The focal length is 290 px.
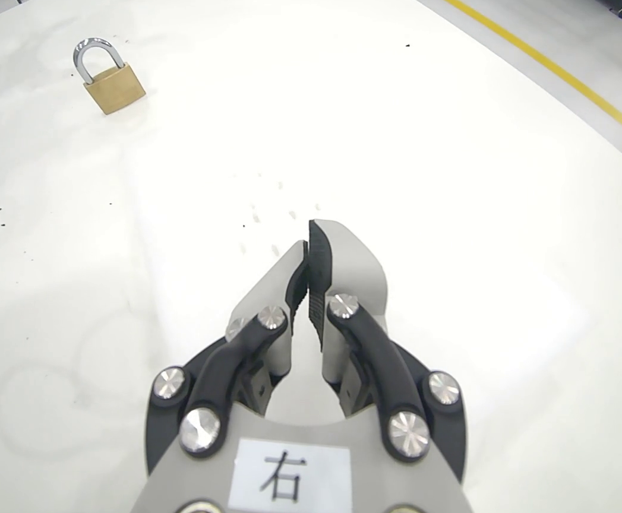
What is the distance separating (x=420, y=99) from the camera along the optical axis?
0.867 ft

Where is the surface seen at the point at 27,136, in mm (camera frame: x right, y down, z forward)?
(-295, -124, 247)

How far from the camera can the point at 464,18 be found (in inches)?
59.47

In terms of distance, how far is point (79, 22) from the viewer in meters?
0.32

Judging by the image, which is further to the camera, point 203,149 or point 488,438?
point 203,149

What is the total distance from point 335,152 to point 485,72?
0.19 metres

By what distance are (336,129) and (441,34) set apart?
19.4 cm

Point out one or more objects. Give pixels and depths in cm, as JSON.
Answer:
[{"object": "lock", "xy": [109, 81], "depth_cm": 23.0}]

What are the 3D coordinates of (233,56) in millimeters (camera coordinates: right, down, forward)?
(-85, -221, 285)

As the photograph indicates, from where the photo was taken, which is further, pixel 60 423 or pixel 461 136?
pixel 461 136

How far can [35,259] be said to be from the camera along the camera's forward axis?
0.20 m

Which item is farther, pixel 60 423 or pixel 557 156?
pixel 557 156

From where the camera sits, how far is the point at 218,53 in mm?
288

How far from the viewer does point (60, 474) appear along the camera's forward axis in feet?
0.50

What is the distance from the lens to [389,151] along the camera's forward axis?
0.788 feet

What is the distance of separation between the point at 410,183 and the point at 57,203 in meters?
0.30

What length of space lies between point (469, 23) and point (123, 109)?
2012mm

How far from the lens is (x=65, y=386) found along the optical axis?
17.0 cm
